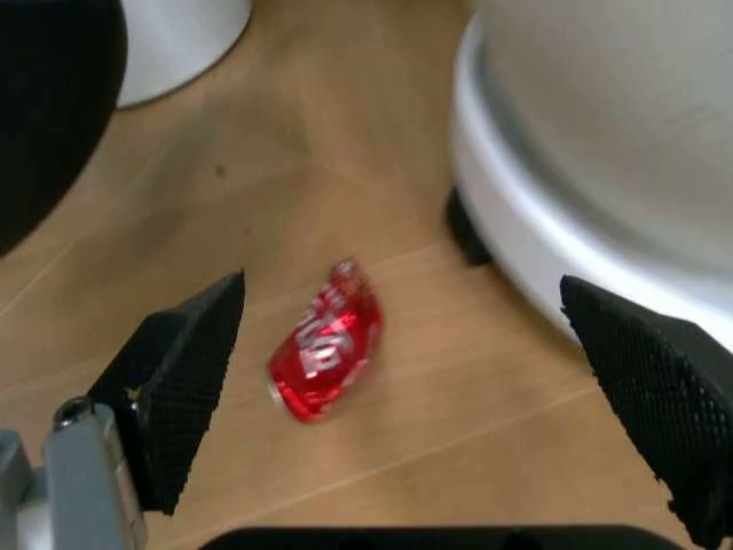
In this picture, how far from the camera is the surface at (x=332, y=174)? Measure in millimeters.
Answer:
417
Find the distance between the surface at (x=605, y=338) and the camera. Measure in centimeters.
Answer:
9.7
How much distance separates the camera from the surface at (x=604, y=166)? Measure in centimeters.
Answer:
19.2
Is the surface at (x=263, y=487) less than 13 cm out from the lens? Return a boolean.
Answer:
False
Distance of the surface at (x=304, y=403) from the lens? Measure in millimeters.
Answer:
246
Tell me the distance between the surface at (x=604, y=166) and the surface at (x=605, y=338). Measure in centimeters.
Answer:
12.7
